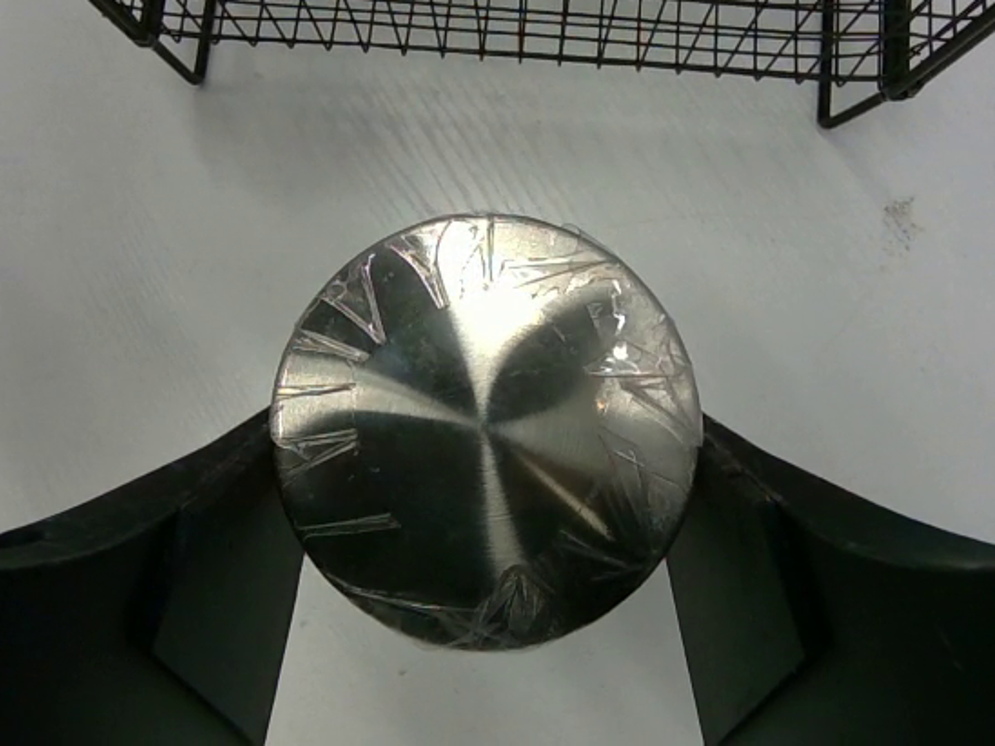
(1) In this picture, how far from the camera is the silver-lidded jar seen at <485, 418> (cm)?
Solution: about 9.6 cm
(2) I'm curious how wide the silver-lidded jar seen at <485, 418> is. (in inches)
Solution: about 2.3 in
